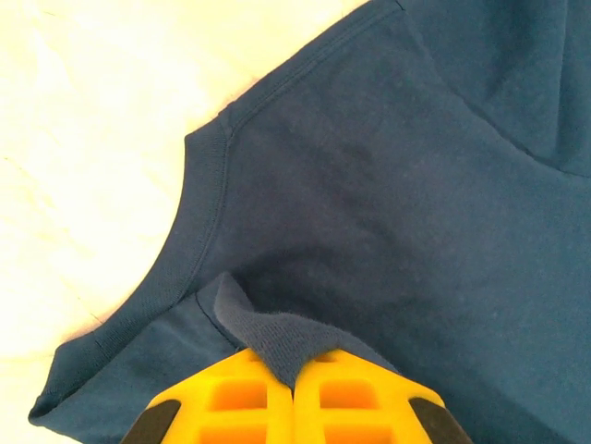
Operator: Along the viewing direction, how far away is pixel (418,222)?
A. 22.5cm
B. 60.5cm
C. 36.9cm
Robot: A. 22.5cm
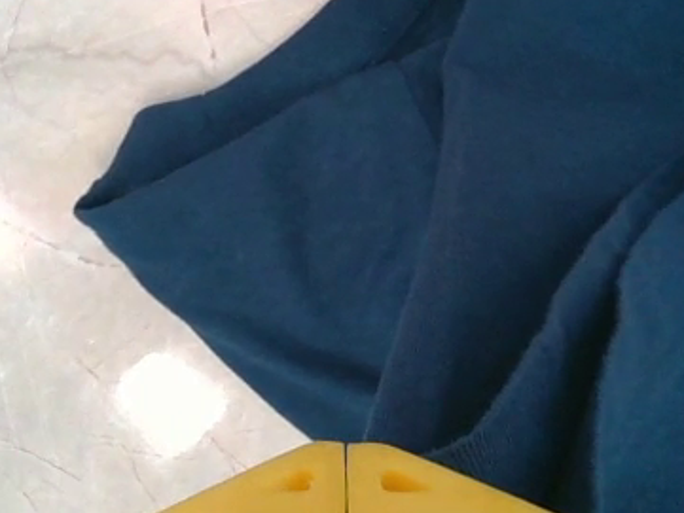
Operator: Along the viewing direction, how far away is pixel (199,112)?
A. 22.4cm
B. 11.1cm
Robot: A. 22.4cm
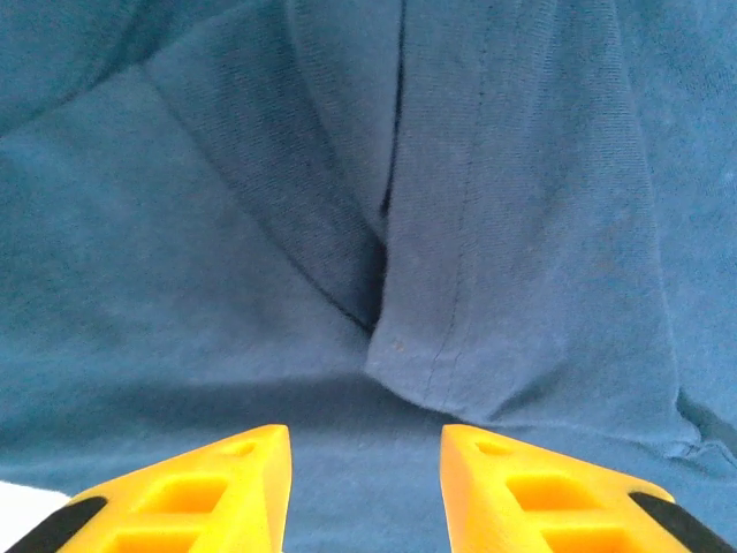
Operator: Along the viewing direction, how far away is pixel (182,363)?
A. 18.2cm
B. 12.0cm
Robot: B. 12.0cm
